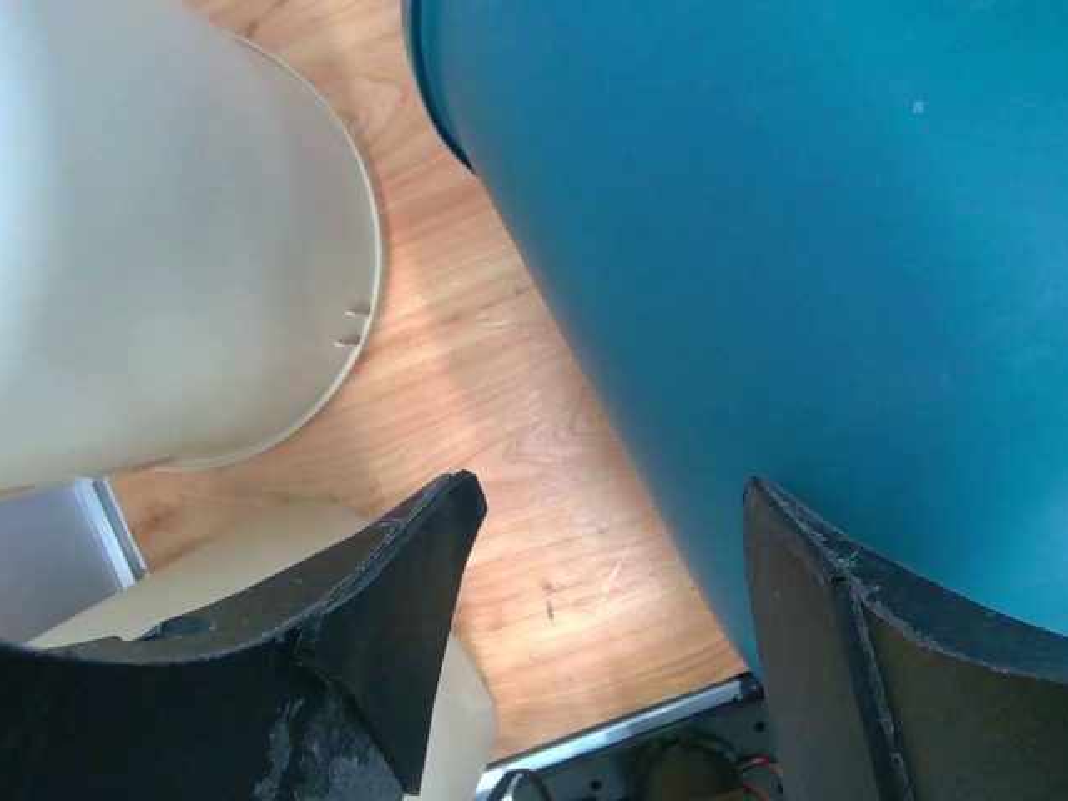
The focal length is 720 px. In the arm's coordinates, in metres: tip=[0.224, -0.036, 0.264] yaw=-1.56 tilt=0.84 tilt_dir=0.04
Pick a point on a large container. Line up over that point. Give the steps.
Large container: at (136, 217)
Spot straight below the gripper: (618, 415)
Offset right in the picture ≈ -0.142 m
Offset up in the picture ≈ 0.070 m
Picture right, in the arm's axes = (cos(yaw), sin(yaw)) = (cos(-1.56), sin(-1.56)) = (0.011, -1.000)
Picture up, in the arm's axes = (-sin(yaw), cos(yaw)) = (1.000, 0.011)
Move = offset right × picture right + offset up × picture up = -0.142 × (0.011, -1.000) + 0.070 × (1.000, 0.011) = (0.068, 0.143) m
Goal = tip + move = (0.224, -0.036) + (0.068, 0.143) = (0.292, 0.107) m
Distance to move = √(0.068² + 0.143²) = 0.158 m
Lined up before the move (within 0.02 m)? 0.158 ≥ 0.02, so no
